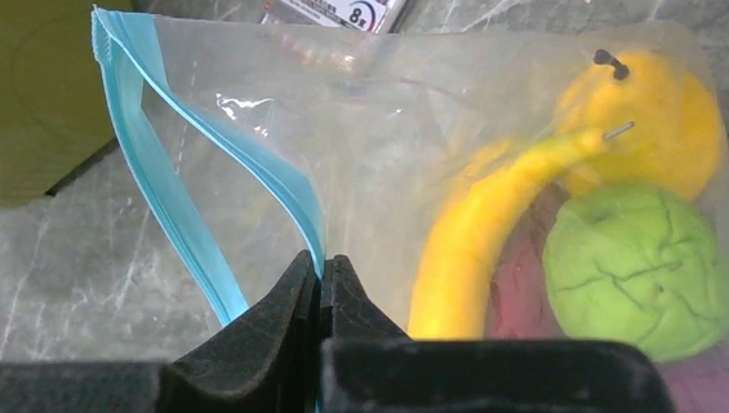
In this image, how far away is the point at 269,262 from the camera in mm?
396

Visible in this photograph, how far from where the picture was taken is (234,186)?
1.360 feet

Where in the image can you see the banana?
[472, 231]

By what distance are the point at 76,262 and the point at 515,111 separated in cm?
41.1

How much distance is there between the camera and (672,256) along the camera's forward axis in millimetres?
229

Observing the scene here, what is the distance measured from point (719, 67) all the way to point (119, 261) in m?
0.45

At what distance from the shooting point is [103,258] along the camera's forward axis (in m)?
0.48

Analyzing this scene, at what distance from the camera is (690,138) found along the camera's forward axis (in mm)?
248

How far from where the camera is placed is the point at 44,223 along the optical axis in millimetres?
530

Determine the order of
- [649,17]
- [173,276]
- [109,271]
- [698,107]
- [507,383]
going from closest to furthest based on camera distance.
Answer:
[507,383], [698,107], [649,17], [173,276], [109,271]

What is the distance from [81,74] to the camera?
0.39 m

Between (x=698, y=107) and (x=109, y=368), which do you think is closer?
(x=109, y=368)

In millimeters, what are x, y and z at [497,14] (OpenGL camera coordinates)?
(76, 110, -322)

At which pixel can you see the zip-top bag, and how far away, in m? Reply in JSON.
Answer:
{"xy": [395, 110], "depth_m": 0.338}

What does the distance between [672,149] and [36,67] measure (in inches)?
14.56

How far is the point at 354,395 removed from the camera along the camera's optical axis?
3.4 centimetres

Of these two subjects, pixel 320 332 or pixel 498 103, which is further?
pixel 498 103

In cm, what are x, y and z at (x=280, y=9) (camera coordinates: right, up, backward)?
(-5.8, 13.5, -38.1)

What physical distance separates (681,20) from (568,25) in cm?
5.3
